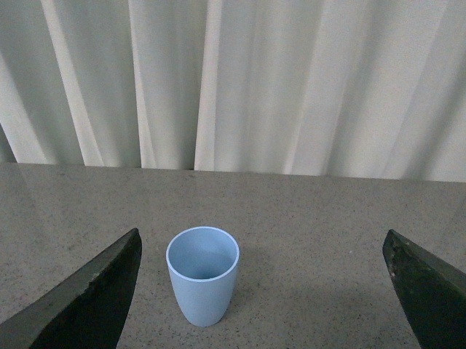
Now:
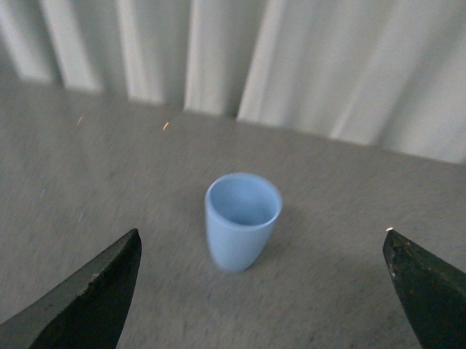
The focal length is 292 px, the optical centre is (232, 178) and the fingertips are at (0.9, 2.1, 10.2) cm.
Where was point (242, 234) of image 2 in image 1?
[208, 286]
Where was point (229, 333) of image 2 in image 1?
out of view
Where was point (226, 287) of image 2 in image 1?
[202, 344]
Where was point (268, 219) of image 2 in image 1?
[229, 266]
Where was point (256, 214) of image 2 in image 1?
[218, 264]
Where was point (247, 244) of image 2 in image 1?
[215, 295]
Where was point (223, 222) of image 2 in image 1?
[187, 278]
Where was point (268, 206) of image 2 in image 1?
[228, 253]
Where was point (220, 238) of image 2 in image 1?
[187, 295]
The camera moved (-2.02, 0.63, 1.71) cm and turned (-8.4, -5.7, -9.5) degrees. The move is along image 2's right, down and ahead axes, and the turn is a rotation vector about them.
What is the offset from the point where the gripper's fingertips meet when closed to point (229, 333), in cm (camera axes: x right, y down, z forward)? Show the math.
Same point in image 1: out of view, so can't triangulate
Depth by eye ≈ 29.8 cm
Right of the camera ≈ -0.3 cm
Down from the camera ≈ 16.0 cm
From the fingertips = (right, down, depth) - fingertips = (-0.3, 16.0, 29.8) - (0.9, 2.1, 10.2) = (-1.2, 13.9, 19.6) cm
If I closed now, would that point be between the fingertips? no
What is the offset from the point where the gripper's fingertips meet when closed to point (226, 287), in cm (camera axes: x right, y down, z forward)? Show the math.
Same point in image 1: (202, 344)
Lens distortion: small, but the parallax is too slight for a reliable depth
Depth by eye ≈ 33.7 cm
Right of the camera = (x - centre x) × depth / focal length = (226 - 232) × 33.7 / 292 = -0.7 cm
Down from the camera = (y - centre y) × depth / focal length = (287 - 178) × 33.7 / 292 = 12.6 cm
From the fingertips = (right, down, depth) - fingertips = (-0.7, 12.6, 33.7) - (0.9, 2.1, 10.2) = (-1.6, 10.5, 23.5) cm
If I closed now, would that point be between the fingertips? no
